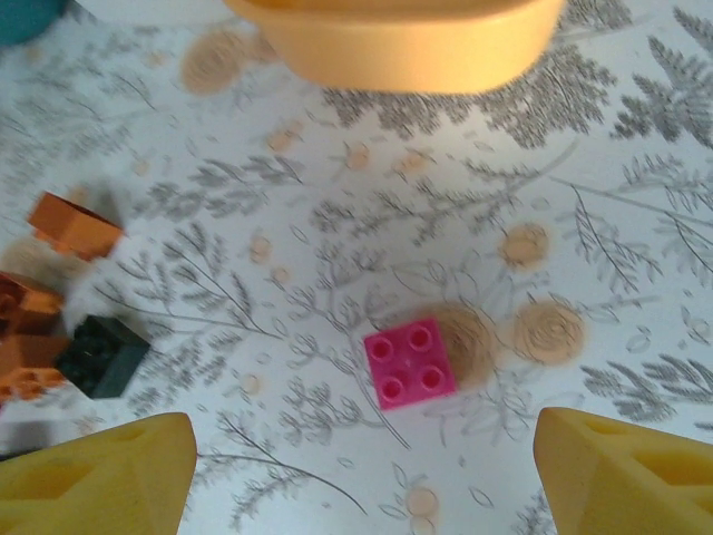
I need the width of the black brick at (101,354). Answer in a sentence. -> For the black brick at (101,354), the width is 3.4 cm.
Tell me how wide the single magenta lego at (409,362) is. Answer in a sentence. -> In reality, the single magenta lego at (409,362) is 3.1 cm wide.
So which is further, the single magenta lego at (409,362) or the orange brick at (76,225)? Answer in a sentence. -> In this photo, of the single magenta lego at (409,362) and the orange brick at (76,225), the more distant one is the orange brick.
